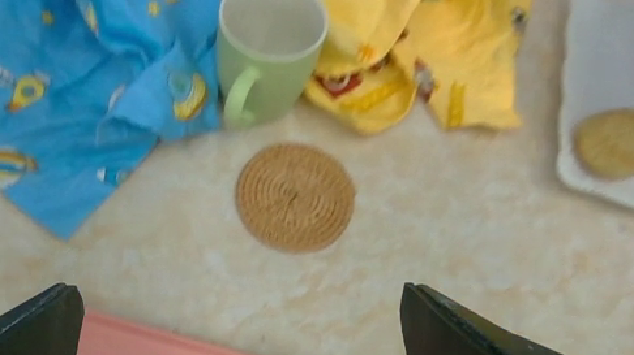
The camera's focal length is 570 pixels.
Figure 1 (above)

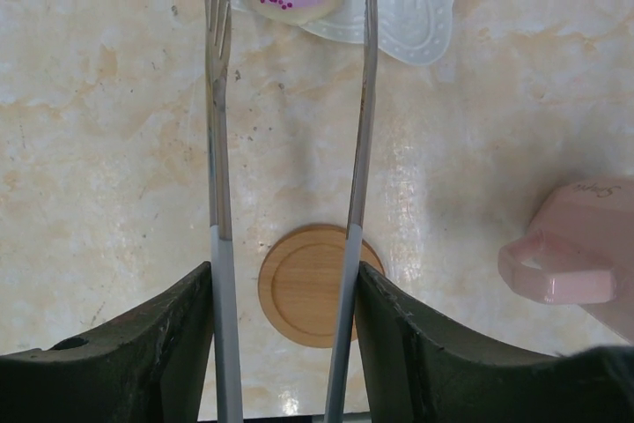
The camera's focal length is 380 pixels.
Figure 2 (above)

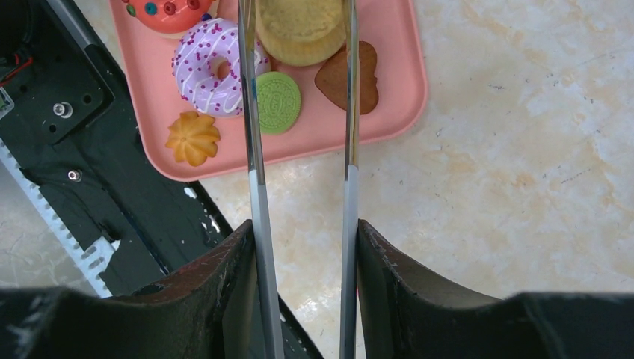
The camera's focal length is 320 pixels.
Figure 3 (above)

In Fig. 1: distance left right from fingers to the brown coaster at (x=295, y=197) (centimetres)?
right by 4.6
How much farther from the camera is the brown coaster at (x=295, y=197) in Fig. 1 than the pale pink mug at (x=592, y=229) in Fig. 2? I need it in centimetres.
28.2
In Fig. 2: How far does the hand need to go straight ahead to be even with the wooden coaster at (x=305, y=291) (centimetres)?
5.2
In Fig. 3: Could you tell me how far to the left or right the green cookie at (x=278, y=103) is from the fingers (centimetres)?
left by 2.3
